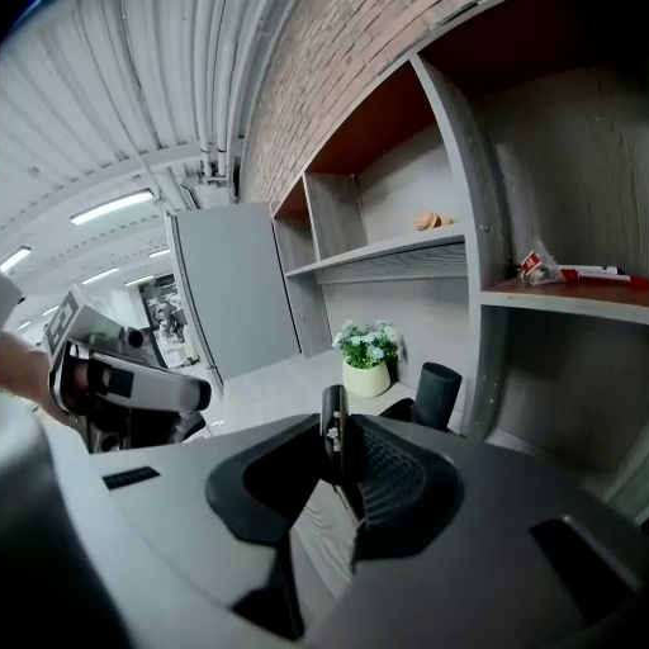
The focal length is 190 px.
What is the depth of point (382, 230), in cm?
39.8
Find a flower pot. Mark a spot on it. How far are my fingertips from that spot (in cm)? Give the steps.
Where the fingertips would meet: pixel (325, 412), depth: about 10.7 cm
Flower pot: pixel (373, 382), depth: about 44.8 cm
Forward = object depth - fingertip depth = 44.8 - 10.7 = 34.1 cm
Right of the fingertips: about 9.3 cm
Down from the fingertips: about 9.1 cm
Straight-line distance = sqrt(forward^2 + right^2 + down^2) = sqrt(34.1^2 + 9.3^2 + 9.1^2) = 36.5 cm
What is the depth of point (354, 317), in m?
0.60
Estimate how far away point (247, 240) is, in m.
0.92
